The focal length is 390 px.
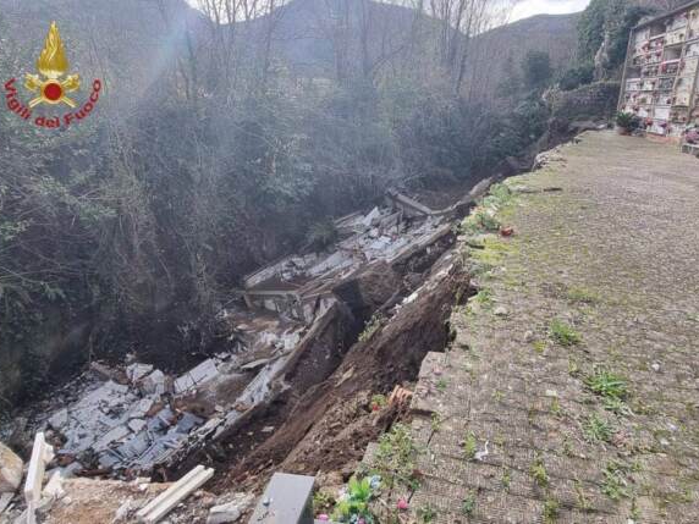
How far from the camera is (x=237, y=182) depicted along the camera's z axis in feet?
29.3

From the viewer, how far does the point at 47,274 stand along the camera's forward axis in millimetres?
6193

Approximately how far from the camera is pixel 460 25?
16.4 metres

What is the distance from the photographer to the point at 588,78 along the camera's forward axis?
15.7 m

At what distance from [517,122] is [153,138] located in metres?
13.1

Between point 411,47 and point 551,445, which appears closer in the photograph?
point 551,445

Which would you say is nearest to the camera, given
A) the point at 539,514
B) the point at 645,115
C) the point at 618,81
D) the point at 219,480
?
the point at 539,514

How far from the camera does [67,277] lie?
648cm

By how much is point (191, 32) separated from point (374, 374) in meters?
8.72

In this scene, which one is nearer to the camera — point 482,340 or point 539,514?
point 539,514

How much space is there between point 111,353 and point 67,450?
6.21 ft

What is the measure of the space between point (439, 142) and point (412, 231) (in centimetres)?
539

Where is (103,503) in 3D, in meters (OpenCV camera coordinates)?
(-1.51, 1.49, 2.40)

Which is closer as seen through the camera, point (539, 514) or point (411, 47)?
point (539, 514)

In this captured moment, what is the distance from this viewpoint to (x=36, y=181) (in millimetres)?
5464

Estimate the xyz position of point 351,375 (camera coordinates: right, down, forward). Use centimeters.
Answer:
(2, 110, 379)

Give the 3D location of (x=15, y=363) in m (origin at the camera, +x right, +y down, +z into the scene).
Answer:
(-4.89, 1.49, 5.73)

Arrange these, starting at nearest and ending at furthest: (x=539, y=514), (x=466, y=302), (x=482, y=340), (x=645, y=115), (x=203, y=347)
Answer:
(x=539, y=514) → (x=482, y=340) → (x=466, y=302) → (x=203, y=347) → (x=645, y=115)

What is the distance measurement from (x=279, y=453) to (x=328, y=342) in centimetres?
305

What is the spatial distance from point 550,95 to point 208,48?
12987mm

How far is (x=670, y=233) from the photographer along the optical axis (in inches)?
162

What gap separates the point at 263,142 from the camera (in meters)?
9.01

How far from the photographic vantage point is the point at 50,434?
522 centimetres
